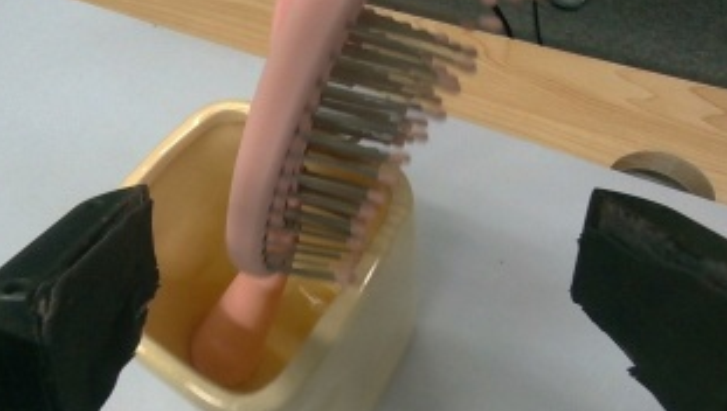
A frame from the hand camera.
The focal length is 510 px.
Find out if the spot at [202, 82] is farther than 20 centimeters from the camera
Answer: yes
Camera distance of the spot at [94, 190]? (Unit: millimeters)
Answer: Approximately 290 millimeters.
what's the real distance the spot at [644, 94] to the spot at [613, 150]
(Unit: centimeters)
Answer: Estimated: 4.8 centimeters.
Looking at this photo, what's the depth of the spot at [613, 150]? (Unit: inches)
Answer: About 11.8 inches.
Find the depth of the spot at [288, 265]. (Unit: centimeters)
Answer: Roughly 11.2 centimeters from the viewpoint.
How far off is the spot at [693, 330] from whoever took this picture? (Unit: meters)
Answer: Approximately 0.074 meters.
